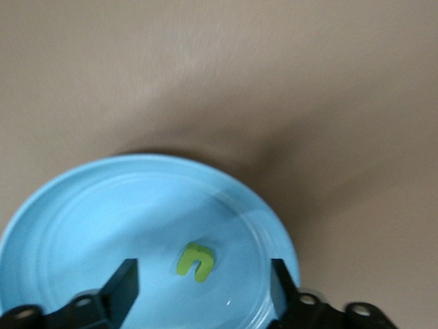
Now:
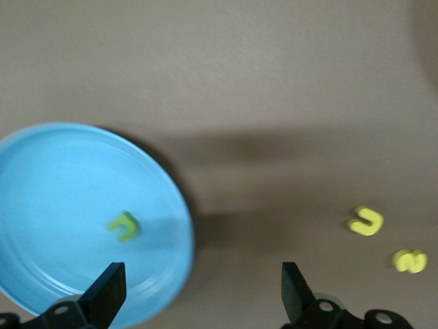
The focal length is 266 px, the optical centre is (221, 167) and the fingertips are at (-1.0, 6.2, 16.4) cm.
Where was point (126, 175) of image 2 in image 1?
[172, 200]
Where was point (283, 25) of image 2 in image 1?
out of view
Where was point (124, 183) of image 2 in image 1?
[173, 210]
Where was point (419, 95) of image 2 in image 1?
out of view
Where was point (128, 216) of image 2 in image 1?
[195, 248]
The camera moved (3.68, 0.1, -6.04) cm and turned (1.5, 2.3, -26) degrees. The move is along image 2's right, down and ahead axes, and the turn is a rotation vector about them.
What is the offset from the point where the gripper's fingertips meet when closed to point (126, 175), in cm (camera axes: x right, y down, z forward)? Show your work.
Same point in image 1: (172, 200)
Lens distortion: small
Corrected for the turn = (172, 200) rotated by (-1.5, -2.3, 26) degrees = (150, 180)
Shift in x = 150 − 126 = 24 px
Pixels from centre = 150 − 221 = -71 px
Depth = (focal length × move right − pixels from centre × move ahead) ÷ shift = (266 × 3.68 − (-71) × (-6.04)) ÷ 24 = (978.88 − 428.84) ÷ 24 = 550.04 ÷ 24 = 22.9 cm
Right of the camera = (x − centre x) × depth ÷ focal length = (126 − 221) × 22.9 ÷ 266 = -8.2 cm
Down from the camera = (y − centre y) × depth ÷ focal length = (175 − 167) × 22.9 ÷ 266 = 0.7 cm
From the fingertips = (right, down, depth) − fingertips = (-8.2, 0.7, 22.9) − (-1.0, 6.2, 16.4) = (-7.2, -5.5, 6.5) cm
Between the fingers? no
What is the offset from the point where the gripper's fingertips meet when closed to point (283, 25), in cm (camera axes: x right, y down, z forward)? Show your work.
Same point in image 1: out of view, so can't triangulate
Depth by eye ≈ 21.3 cm
Right of the camera ≈ 5.1 cm
Down from the camera ≈ -11.5 cm
From the fingertips = (right, down, depth) − fingertips = (5.1, -11.5, 21.3) − (-1.0, 6.2, 16.4) = (6.1, -17.7, 4.9) cm
Between the fingers? no
